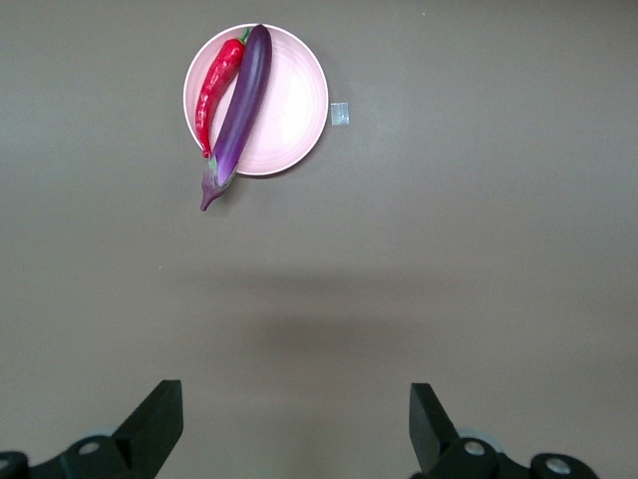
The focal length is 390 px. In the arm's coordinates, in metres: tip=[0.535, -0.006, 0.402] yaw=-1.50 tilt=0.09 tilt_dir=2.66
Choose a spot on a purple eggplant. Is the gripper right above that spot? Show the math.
Purple eggplant: pixel (253, 75)
Going straight down, the gripper lands at: (328, 239)
Error right in the image ≈ -0.091 m
Error up in the image ≈ 0.223 m
Image right, in the arm's axes = (cos(yaw), sin(yaw)) = (cos(-1.50), sin(-1.50)) = (0.071, -0.997)
Image up, in the arm's axes = (-sin(yaw), cos(yaw)) = (0.997, 0.071)
Move = error right × image right + error up × image up = -0.091 × (0.071, -0.997) + 0.223 × (0.997, 0.071) = (0.216, 0.107) m
Target = tip + move = (0.535, -0.006) + (0.216, 0.107) = (0.751, 0.101) m
Distance to move = √(0.216² + 0.107²) = 0.241 m
Lined up (within 0.02 m)? 0.241 ≥ 0.02, so no
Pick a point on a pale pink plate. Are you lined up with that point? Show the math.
Pale pink plate: pixel (293, 114)
Going straight down, the gripper lands at: (328, 239)
Error right in the image ≈ -0.045 m
Error up in the image ≈ 0.179 m
Image right, in the arm's axes = (cos(yaw), sin(yaw)) = (cos(-1.50), sin(-1.50)) = (0.071, -0.997)
Image up, in the arm's axes = (-sin(yaw), cos(yaw)) = (0.997, 0.071)
Move = error right × image right + error up × image up = -0.045 × (0.071, -0.997) + 0.179 × (0.997, 0.071) = (0.175, 0.058) m
Target = tip + move = (0.535, -0.006) + (0.175, 0.058) = (0.710, 0.052) m
Distance to move = √(0.175² + 0.058²) = 0.184 m
Lined up (within 0.02 m)? 0.184 ≥ 0.02, so no
